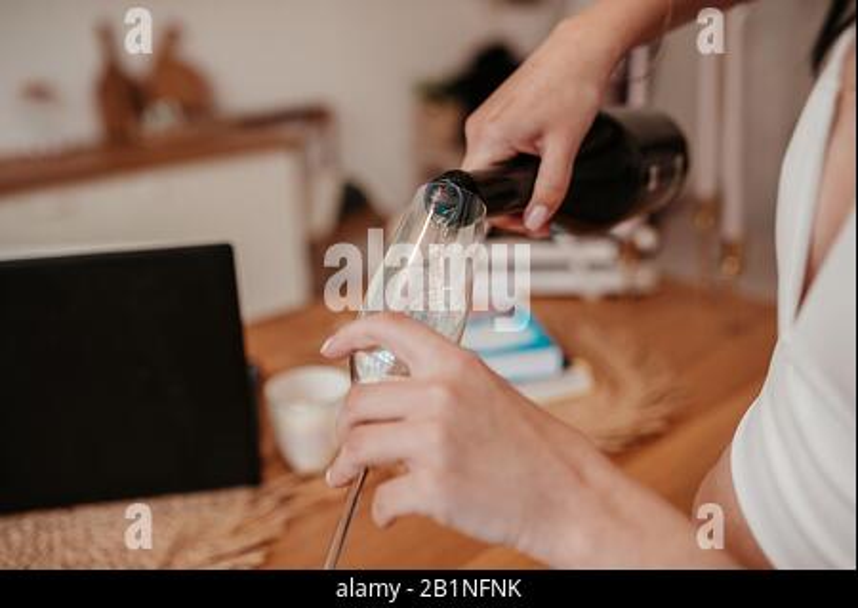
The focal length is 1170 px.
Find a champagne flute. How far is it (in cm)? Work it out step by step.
Position in the image: (420, 292)
Edge pixels: (325, 567), (454, 185)
Span in the image = √((454 − 325)² + (567 − 185)²) = 403 px
Real span ≈ 21.8 cm
Distance = focal length × real span ÷ span in the image = 1170 × 21.8 ÷ 403 = 63.3 cm
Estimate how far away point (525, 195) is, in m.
0.70
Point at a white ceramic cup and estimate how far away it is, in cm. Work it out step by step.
Position in the image: (306, 414)
Edge pixels: (304, 473), (309, 366)
Span in the image = √((309 − 304)² + (473 − 366)²) = 107 px
Real span ≈ 7.2 cm
Distance = focal length × real span ÷ span in the image = 1170 × 7.2 ÷ 107 = 78.7 cm
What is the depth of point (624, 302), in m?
1.07
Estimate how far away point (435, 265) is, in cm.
63.3
